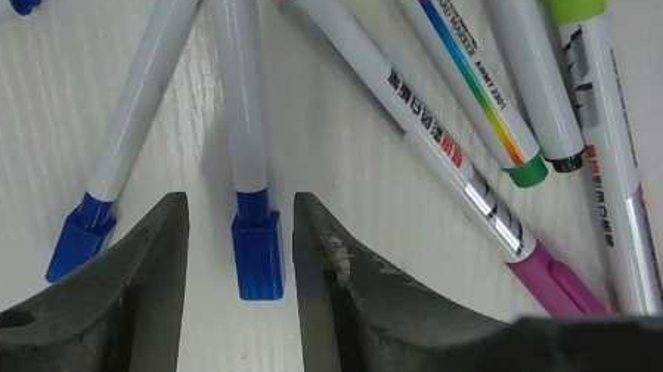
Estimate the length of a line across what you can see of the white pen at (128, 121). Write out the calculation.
Real size ≈ 1.0 cm
Endpoints: (113, 116), (149, 130)
Apparent size = √((149 - 113)² + (130 - 116)²) = 39 px
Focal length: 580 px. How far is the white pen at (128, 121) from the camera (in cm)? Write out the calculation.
Depth = focal length · real size / apparent size = 580 · 1.0 / 39 = 14.9 cm
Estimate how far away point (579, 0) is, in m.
0.13
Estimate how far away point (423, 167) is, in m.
0.15
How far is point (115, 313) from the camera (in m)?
0.08
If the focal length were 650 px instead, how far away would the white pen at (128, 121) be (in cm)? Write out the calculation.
Depth = focal length · real size / apparent size = 650 · 1.0 / 39 = 16.7 cm
